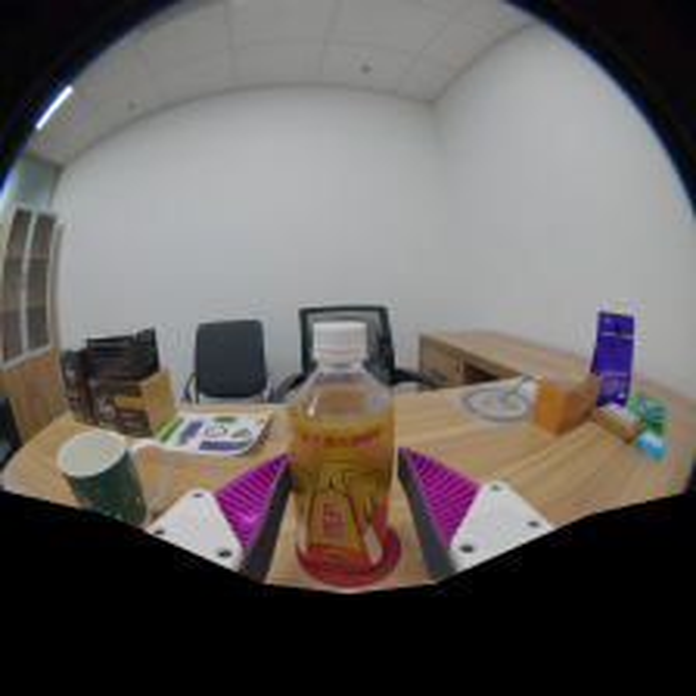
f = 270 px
Query: How long would a straight line from the flat blue-and-white box at 212,433 to the wooden table at 514,455 be, in centimetres? Number only.
Result: 43.7
Query: What depth would a depth sensor at the camera report for the flat blue-and-white box at 212,433, in centimetres? Number only.
Result: 36.7
Query: Which is at less depth: the wooden table at 514,455 or the spot at 334,184?
Result: wooden table at 514,455
Query: Tell me how far into the scene the spot at 175,327 sits, measured from the camera. (in centimetres) Number only.
Result: 133.7
Query: Camera distance of the orange box at 563,402, in centimetres? Number only.
Result: 29.4
Query: How far does the camera sit from the spot at 132,355, in centimetres? Number only.
Result: 30.1
